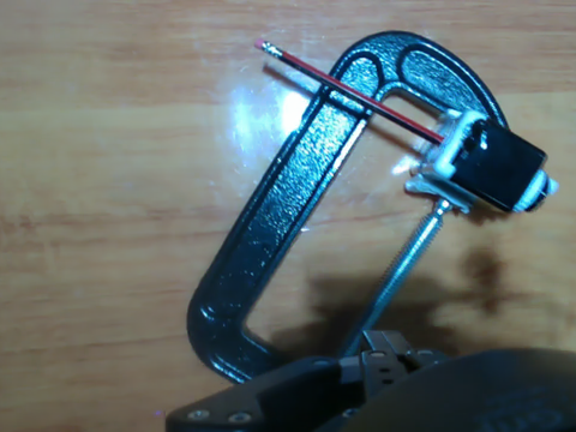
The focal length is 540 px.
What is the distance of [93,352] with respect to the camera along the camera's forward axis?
43.6 centimetres

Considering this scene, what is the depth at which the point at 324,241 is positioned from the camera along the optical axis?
426 mm

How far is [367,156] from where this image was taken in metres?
0.420

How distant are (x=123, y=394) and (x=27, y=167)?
0.195m

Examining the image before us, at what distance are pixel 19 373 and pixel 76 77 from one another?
240 mm

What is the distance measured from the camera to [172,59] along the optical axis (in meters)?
0.420

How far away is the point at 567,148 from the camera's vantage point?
41.6 cm

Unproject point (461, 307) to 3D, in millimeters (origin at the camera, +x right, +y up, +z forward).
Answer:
(136, -72, 425)

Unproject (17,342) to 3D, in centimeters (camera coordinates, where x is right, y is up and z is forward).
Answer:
(-21.7, -10.1, 43.7)

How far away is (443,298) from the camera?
425 mm

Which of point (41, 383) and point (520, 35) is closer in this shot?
point (520, 35)

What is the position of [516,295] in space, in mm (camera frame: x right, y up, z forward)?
(178, -62, 424)

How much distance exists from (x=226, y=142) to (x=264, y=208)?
6.0cm

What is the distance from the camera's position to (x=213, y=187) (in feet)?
1.395

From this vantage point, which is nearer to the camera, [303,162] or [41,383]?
[303,162]

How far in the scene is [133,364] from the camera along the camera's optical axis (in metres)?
0.436

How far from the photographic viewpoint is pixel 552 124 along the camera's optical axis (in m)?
0.415

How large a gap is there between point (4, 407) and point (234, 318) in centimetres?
20.4

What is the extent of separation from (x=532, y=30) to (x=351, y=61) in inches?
5.50

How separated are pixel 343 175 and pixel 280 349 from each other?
0.481ft
